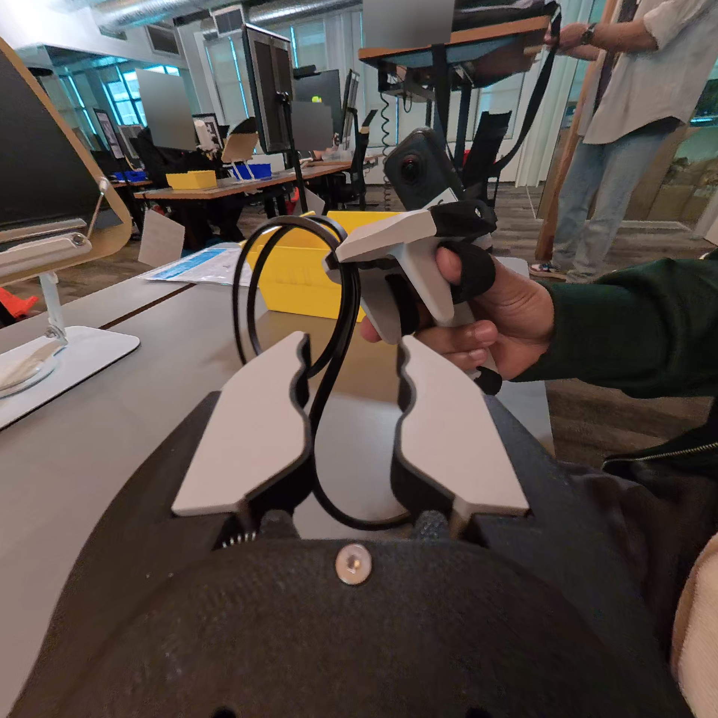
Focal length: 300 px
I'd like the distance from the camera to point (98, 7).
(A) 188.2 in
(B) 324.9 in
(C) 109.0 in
A
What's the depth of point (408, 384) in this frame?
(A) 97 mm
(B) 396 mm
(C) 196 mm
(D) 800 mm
A
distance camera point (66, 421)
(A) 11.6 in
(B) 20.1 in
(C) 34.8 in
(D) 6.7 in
A
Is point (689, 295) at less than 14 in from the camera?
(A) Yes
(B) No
A
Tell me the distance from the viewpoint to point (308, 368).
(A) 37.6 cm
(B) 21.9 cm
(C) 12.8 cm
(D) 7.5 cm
C
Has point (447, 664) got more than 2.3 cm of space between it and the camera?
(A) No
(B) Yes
B
